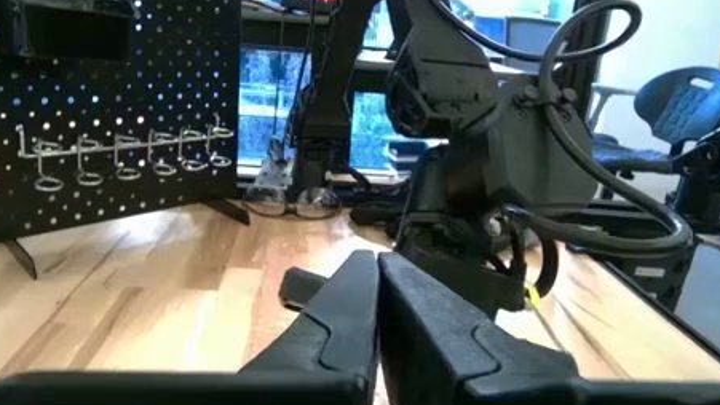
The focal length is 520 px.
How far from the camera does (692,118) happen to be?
215.9cm

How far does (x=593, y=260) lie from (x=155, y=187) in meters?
0.54

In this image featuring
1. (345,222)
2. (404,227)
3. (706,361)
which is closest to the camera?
(404,227)

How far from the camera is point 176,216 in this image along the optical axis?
66.2cm

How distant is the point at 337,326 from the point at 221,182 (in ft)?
1.96

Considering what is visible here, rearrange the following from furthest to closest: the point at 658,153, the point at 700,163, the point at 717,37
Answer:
the point at 717,37 > the point at 658,153 > the point at 700,163

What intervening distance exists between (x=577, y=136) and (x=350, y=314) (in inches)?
10.33

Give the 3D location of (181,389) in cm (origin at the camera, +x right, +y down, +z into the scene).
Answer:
(-1.2, 1.3, 3.5)

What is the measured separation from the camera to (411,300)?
81 mm

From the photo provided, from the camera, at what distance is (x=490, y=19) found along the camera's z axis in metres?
3.33

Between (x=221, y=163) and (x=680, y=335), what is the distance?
52.0 centimetres

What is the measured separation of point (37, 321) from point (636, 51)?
334.7 centimetres

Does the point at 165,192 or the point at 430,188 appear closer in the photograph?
the point at 430,188

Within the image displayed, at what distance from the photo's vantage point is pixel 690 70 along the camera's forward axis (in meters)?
2.19

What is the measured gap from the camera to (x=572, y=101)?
0.997 feet

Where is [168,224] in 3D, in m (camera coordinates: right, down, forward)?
(-0.241, 0.027, 0.630)

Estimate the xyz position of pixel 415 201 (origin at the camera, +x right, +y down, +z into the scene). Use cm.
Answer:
(3.6, -0.1, 34.7)

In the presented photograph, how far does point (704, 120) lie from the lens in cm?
210.5

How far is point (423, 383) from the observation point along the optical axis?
0.07m

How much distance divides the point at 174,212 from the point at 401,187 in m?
0.33

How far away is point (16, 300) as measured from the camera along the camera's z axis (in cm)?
43.1

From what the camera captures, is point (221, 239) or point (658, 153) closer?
point (221, 239)
